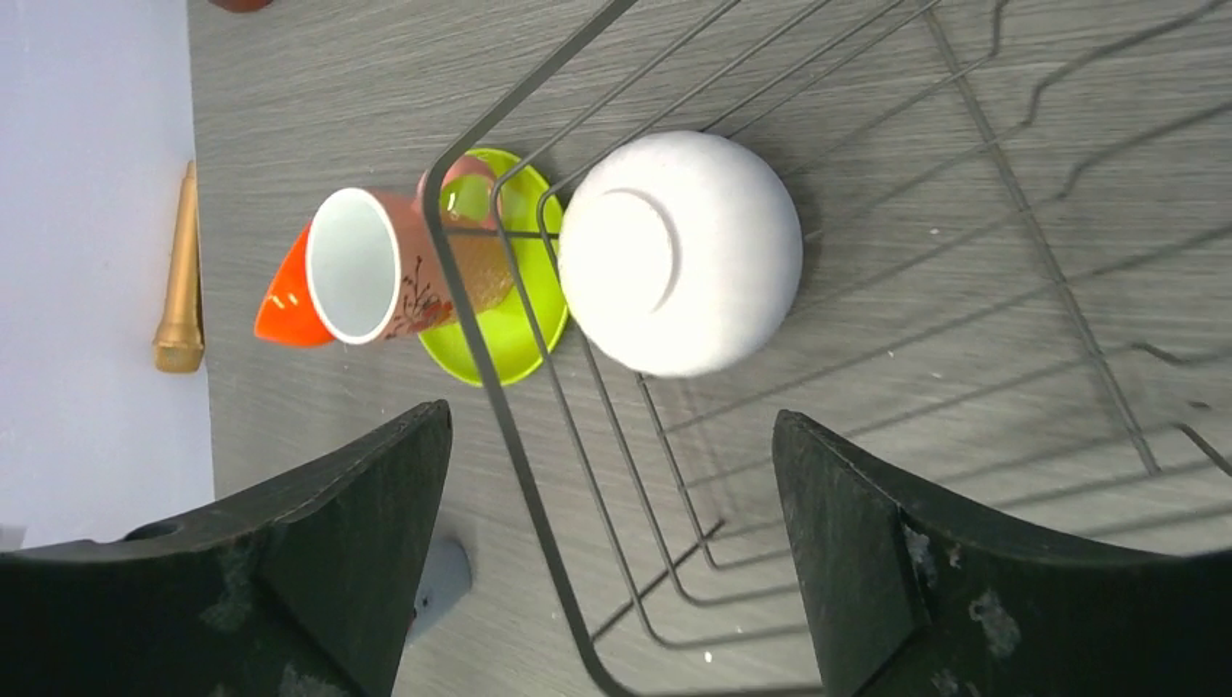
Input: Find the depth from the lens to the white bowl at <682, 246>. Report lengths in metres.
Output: About 0.247 metres
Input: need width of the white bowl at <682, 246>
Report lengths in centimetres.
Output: About 10.5 centimetres
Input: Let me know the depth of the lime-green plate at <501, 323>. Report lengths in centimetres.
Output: About 41.5 centimetres
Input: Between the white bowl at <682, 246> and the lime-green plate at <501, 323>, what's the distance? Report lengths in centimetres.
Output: About 19.8 centimetres
